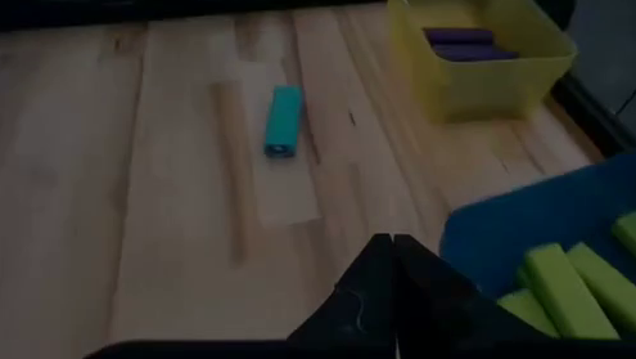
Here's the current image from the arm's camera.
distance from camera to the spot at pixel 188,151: 35.0cm.
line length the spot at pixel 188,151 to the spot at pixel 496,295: 25.6cm.
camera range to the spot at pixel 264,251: 28.5cm.
